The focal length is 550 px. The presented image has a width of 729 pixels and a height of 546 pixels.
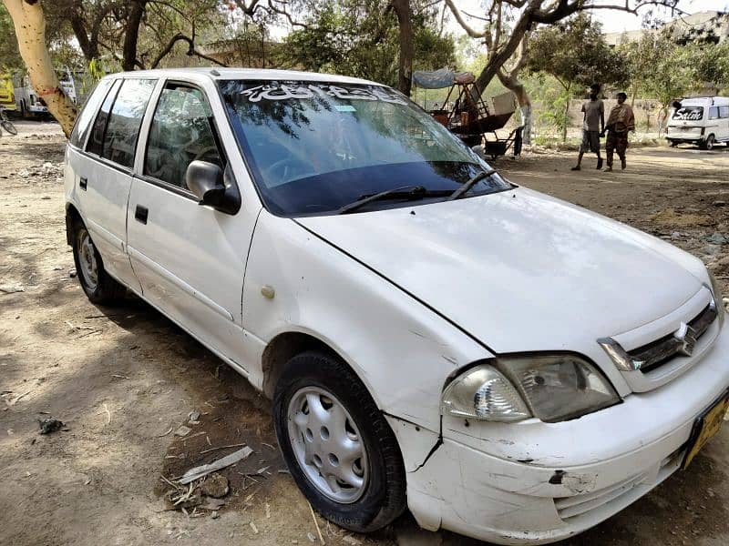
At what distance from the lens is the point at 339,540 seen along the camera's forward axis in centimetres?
209

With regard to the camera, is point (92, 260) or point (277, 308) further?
point (92, 260)

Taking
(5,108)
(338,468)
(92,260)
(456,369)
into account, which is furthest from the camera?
(5,108)

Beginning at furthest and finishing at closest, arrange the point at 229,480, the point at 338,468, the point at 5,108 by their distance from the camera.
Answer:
the point at 5,108 → the point at 229,480 → the point at 338,468

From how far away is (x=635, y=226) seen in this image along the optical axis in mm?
6809

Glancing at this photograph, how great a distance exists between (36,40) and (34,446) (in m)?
6.60

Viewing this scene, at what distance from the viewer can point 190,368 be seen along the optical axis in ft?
11.2

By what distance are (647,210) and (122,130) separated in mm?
7235

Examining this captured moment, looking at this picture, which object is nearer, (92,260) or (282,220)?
(282,220)

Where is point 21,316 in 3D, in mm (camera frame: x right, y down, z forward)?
(-2569, 324, 4133)

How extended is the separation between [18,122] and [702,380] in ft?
101

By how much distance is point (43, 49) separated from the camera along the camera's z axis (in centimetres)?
738

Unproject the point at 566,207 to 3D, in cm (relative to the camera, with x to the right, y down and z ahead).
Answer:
(102, -34, 280)

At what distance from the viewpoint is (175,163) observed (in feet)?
9.49

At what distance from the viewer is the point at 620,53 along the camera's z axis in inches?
877

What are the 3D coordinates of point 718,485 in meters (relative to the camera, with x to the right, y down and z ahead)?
(1.52, 0.91, 2.37)

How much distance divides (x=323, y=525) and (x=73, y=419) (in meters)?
1.55

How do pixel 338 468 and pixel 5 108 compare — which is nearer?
pixel 338 468

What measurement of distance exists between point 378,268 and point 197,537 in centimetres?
125

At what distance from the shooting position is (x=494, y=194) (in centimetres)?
279

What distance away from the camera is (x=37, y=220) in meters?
6.98

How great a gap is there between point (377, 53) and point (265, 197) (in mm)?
16202

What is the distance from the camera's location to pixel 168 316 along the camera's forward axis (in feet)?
10.2
